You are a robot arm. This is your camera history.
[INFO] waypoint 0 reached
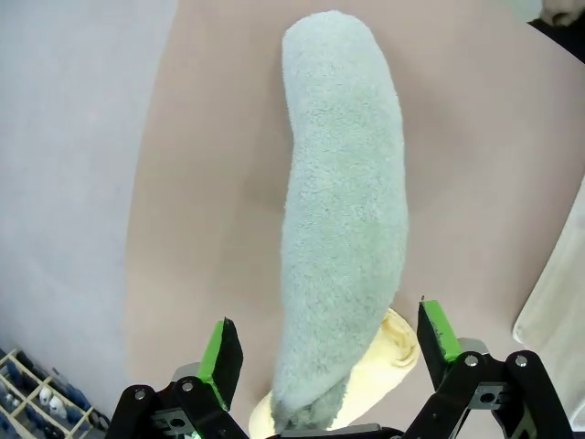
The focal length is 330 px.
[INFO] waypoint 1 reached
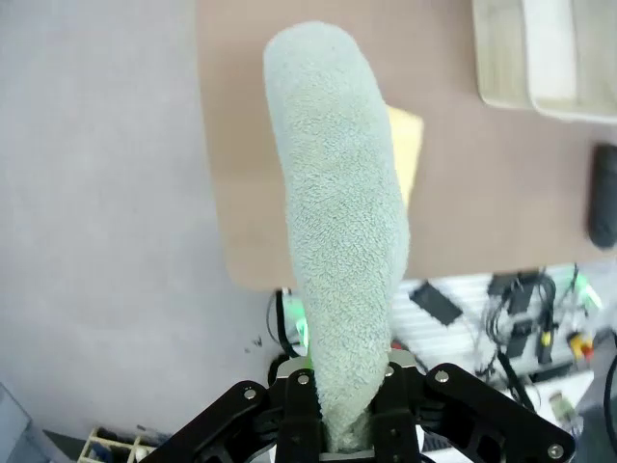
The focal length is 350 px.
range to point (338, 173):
14.1 cm
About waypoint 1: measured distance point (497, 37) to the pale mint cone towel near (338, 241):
43.3 cm
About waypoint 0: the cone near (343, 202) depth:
14.0 cm
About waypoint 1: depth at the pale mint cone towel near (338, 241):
12.4 cm
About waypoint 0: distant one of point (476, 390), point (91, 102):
Point (91, 102)
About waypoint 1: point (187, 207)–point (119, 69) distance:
69.5 cm
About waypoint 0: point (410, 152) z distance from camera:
25.4 cm
